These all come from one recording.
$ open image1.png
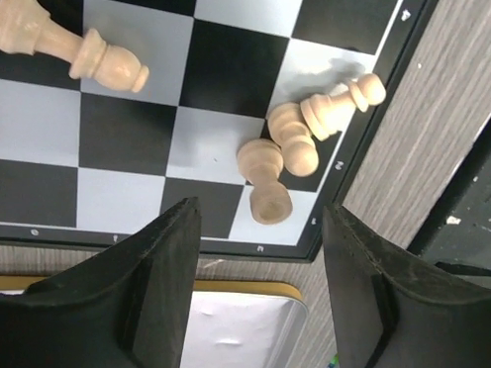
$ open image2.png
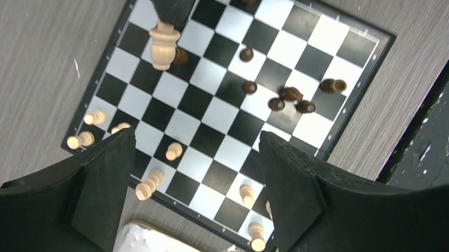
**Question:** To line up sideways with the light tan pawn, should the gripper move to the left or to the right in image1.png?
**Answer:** left

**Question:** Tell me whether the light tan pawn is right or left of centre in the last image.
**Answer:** left

